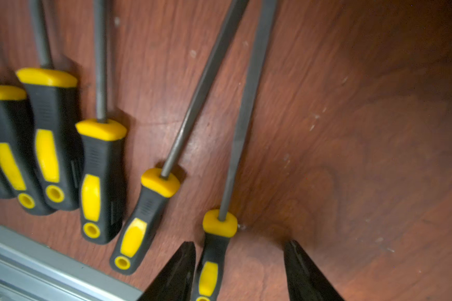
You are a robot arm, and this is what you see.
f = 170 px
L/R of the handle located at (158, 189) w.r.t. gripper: left
